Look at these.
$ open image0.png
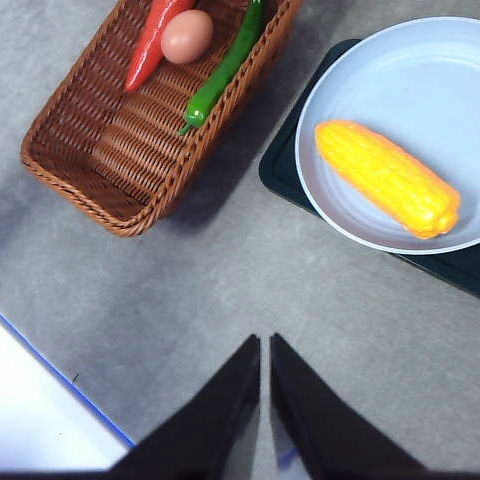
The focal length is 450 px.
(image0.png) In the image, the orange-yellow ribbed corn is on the right.
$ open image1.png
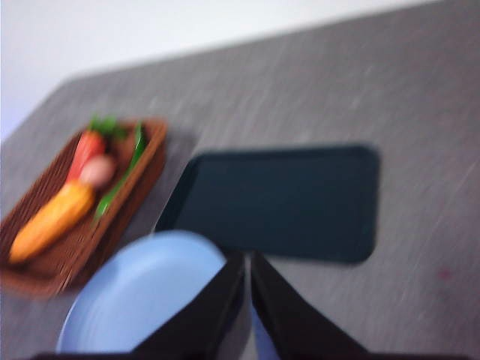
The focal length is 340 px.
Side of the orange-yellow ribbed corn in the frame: left.
